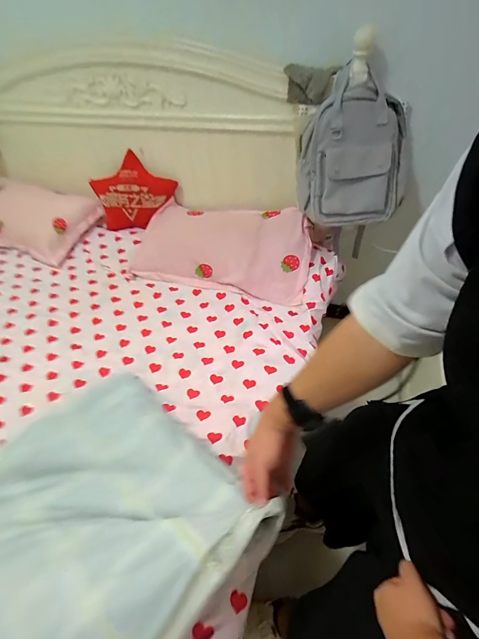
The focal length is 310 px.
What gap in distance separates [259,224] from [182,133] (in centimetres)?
51.9

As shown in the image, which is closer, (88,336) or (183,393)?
(183,393)

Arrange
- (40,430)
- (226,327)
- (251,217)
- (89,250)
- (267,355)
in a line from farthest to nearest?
(89,250) → (251,217) → (226,327) → (267,355) → (40,430)

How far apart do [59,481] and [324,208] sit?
1100 mm

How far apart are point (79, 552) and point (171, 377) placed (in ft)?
1.507

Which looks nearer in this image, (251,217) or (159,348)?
(159,348)

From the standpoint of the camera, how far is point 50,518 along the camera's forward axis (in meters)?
0.644

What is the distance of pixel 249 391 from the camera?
888 millimetres

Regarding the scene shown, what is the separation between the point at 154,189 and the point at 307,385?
1293 millimetres

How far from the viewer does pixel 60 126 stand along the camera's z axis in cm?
148.2

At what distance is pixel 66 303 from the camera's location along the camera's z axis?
1227mm

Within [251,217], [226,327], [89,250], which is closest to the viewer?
[226,327]

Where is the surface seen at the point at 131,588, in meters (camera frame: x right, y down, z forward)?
(-0.159, 0.399, 0.465)

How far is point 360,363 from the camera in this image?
46.9cm

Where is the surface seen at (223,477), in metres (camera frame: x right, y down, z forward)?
(-0.029, 0.286, 0.569)

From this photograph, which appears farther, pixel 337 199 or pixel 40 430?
pixel 337 199

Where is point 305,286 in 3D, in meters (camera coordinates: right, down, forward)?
(0.241, -0.123, 1.154)

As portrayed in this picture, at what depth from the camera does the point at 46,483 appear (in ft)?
2.297

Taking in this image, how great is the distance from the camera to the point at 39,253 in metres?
1.412

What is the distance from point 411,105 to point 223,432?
1170 millimetres

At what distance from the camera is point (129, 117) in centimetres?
134.4

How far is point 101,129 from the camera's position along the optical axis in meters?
1.430

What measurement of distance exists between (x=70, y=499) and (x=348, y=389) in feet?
2.033
